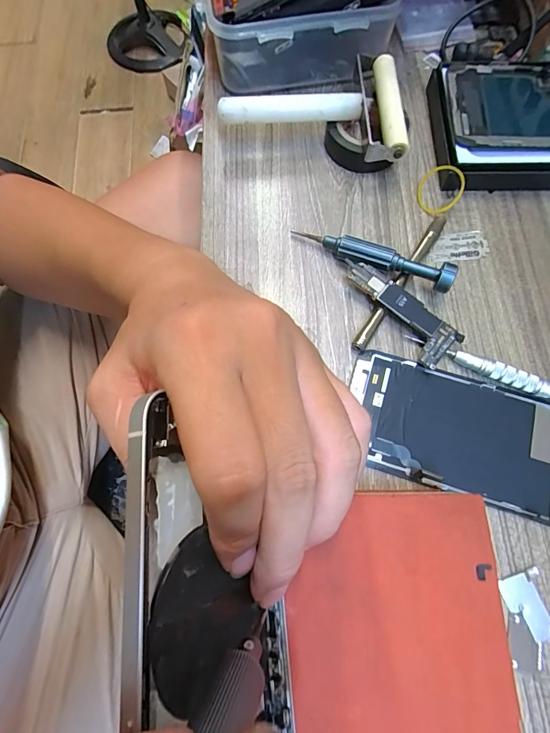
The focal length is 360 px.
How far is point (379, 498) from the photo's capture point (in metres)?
0.16

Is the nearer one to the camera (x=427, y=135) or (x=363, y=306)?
(x=363, y=306)

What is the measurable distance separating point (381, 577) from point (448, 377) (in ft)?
0.40

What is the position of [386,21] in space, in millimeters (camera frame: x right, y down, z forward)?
(77, -237, 247)

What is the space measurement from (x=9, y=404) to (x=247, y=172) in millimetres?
309

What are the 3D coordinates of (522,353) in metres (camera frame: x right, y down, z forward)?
(0.153, -0.008, 0.222)

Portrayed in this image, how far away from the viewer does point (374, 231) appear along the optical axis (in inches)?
9.84

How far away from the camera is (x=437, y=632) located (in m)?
0.14

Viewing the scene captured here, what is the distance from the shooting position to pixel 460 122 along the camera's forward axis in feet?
0.82

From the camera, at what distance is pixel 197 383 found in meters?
0.11

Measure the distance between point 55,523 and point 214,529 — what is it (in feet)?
1.06

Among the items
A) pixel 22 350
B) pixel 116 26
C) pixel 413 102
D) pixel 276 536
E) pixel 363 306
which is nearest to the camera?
pixel 276 536

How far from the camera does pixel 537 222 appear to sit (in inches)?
9.69

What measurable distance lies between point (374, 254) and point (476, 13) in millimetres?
237

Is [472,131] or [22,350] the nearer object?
[472,131]

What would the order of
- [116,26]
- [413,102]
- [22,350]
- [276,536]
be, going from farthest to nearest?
[116,26] > [22,350] > [413,102] > [276,536]

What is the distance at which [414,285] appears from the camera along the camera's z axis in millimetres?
239

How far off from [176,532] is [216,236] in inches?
7.76

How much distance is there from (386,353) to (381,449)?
5.9cm

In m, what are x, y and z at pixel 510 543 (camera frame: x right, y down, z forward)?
(0.125, 0.094, 0.192)

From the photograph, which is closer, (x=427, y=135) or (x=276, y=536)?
(x=276, y=536)

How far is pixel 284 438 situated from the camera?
0.389ft

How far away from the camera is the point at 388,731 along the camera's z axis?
13.6 centimetres
